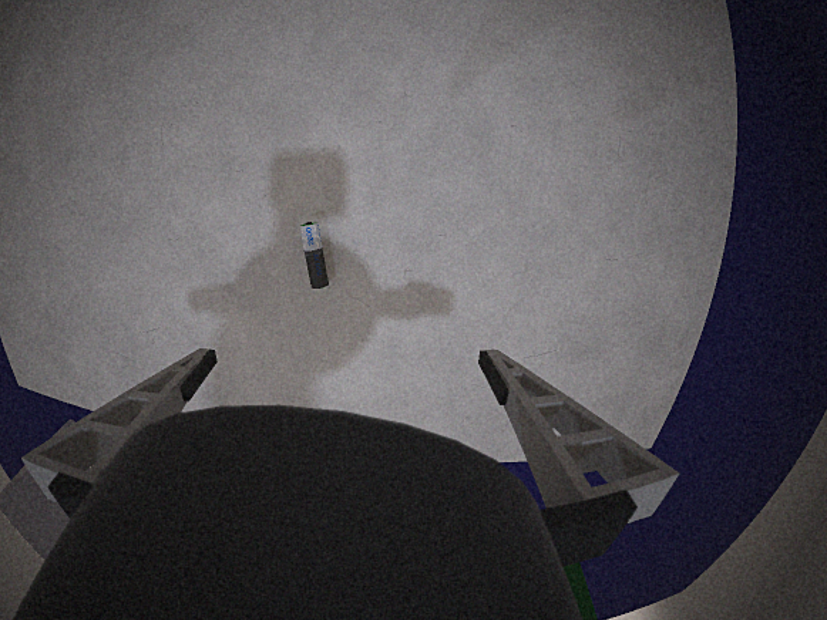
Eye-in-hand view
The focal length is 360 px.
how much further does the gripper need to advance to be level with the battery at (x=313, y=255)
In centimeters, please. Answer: The battery at (x=313, y=255) is 14.9cm ahead.
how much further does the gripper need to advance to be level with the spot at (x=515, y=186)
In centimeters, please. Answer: The spot at (x=515, y=186) is 15.1cm ahead.
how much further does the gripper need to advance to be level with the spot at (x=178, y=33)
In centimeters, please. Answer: The spot at (x=178, y=33) is 17.0cm ahead.
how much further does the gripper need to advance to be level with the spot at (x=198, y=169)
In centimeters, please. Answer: The spot at (x=198, y=169) is 17.0cm ahead.
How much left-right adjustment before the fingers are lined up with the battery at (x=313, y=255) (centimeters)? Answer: 3.4cm left, roughly.
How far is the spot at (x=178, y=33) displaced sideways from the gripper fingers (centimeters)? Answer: About 15.5cm left.
